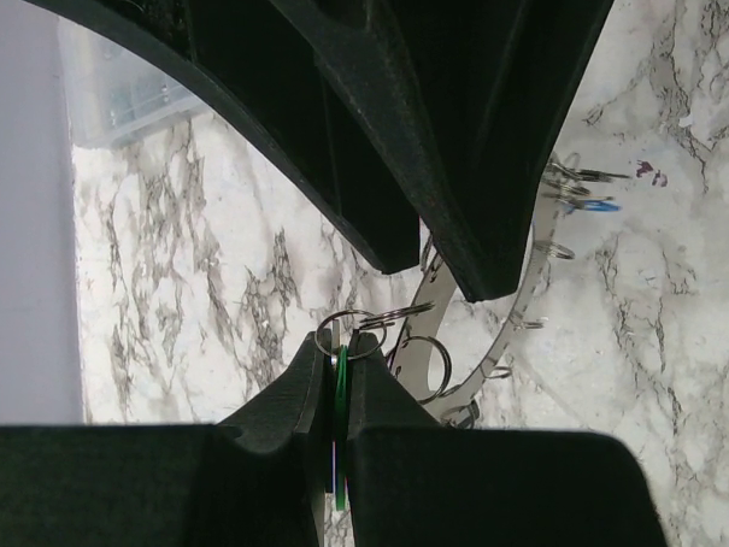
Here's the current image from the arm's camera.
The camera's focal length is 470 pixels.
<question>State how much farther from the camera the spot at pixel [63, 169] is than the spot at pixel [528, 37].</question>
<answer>roughly 0.484 metres</answer>
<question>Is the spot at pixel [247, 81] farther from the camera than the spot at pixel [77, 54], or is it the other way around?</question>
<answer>the spot at pixel [77, 54]</answer>
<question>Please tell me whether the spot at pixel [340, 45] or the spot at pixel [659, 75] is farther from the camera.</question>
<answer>the spot at pixel [659, 75]</answer>
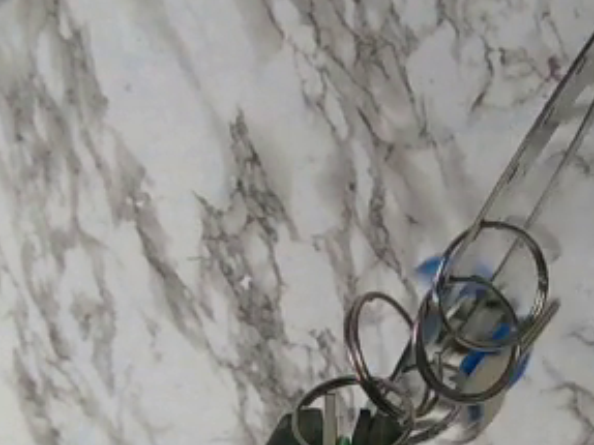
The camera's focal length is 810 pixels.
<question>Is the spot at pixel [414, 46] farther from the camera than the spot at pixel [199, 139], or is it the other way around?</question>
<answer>the spot at pixel [199, 139]</answer>
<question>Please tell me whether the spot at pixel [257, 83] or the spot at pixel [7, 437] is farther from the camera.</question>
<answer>the spot at pixel [7, 437]</answer>
